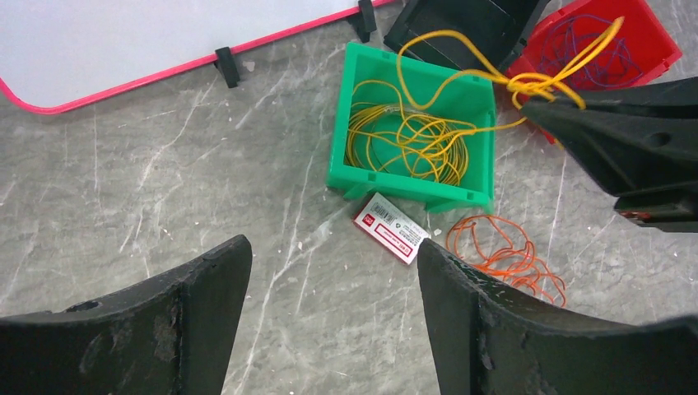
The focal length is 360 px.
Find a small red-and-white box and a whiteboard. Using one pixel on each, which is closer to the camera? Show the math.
Small red-and-white box: at (381, 220), depth ≈ 34.7 cm
Whiteboard: at (88, 48), depth ≈ 28.8 cm
Compare the depths: 28.8 < 34.7
Answer: whiteboard
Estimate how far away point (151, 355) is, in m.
0.07
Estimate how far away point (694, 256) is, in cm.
45.7
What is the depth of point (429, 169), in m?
0.38
